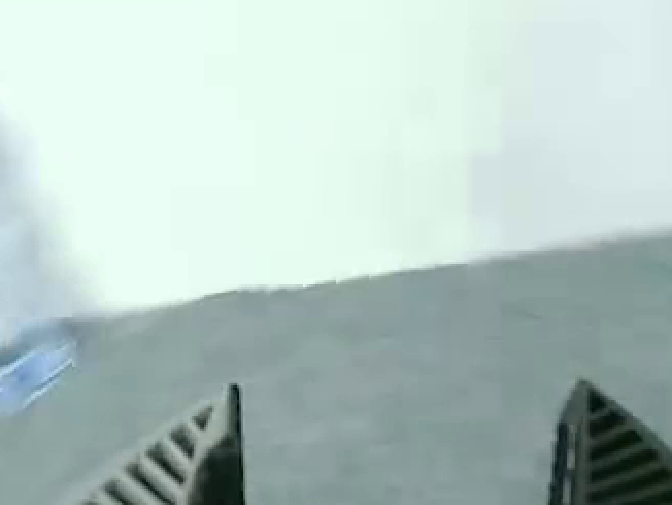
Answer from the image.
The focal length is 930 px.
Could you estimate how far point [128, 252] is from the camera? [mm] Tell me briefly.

573 mm, roughly.

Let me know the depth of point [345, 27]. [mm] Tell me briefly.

Approximately 485 mm.

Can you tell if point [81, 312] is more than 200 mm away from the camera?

Yes.

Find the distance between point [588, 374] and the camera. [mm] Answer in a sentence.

The camera is 511 mm from point [588, 374].

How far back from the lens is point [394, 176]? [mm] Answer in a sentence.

That's 545 mm.

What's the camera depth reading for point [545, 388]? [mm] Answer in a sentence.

I'd estimate 509 mm.

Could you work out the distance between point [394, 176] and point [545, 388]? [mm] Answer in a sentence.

I'd say 148 mm.

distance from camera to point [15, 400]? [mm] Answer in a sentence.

Point [15, 400] sits about 553 mm away.

